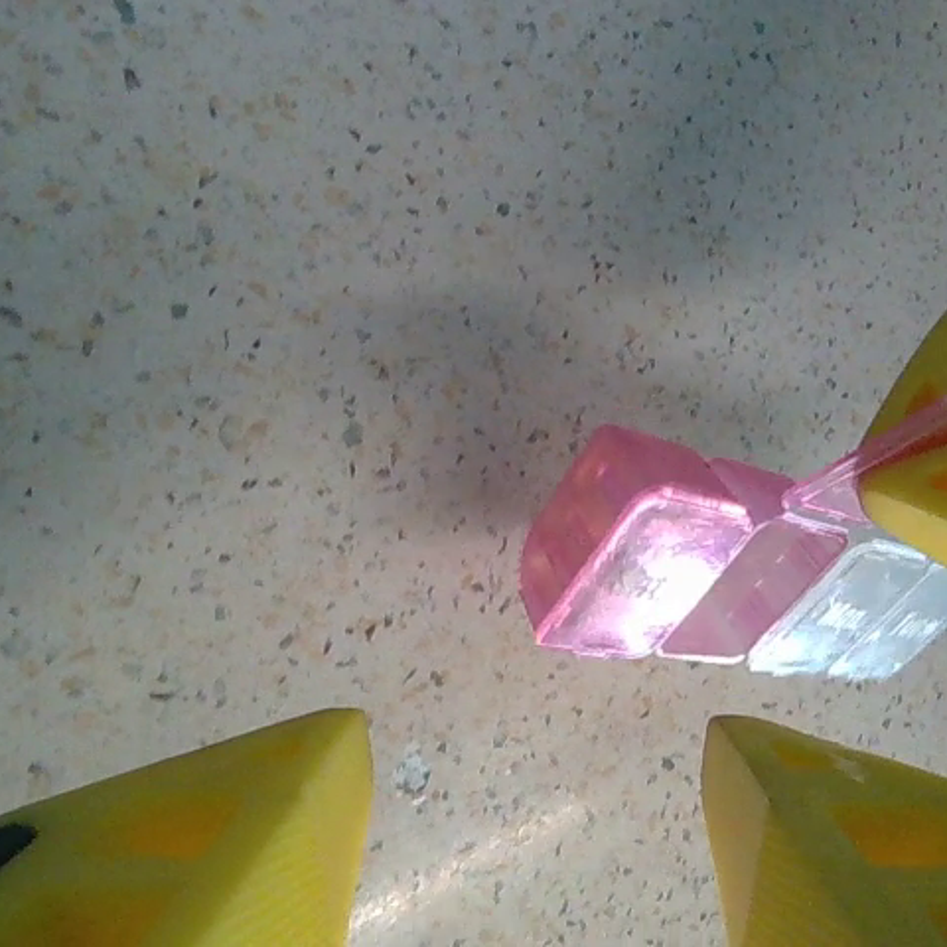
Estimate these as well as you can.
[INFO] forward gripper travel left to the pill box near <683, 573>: 0.046m.
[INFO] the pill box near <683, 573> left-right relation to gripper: Right.
